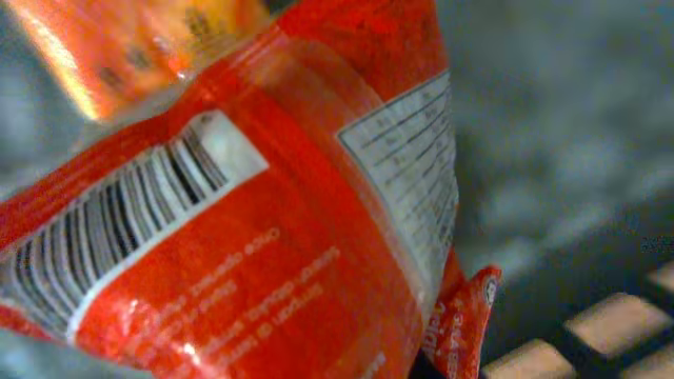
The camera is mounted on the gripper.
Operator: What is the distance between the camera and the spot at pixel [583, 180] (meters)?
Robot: Looks like 0.138 meters.
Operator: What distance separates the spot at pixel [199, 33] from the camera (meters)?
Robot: Close to 0.093 meters.
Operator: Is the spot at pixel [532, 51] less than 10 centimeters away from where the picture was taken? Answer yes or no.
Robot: no
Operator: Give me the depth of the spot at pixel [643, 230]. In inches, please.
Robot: Roughly 5.7 inches.
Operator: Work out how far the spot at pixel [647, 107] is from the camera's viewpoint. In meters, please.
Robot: Its depth is about 0.133 meters.
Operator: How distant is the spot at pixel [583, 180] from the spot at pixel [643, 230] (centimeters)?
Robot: ~3.7 centimeters
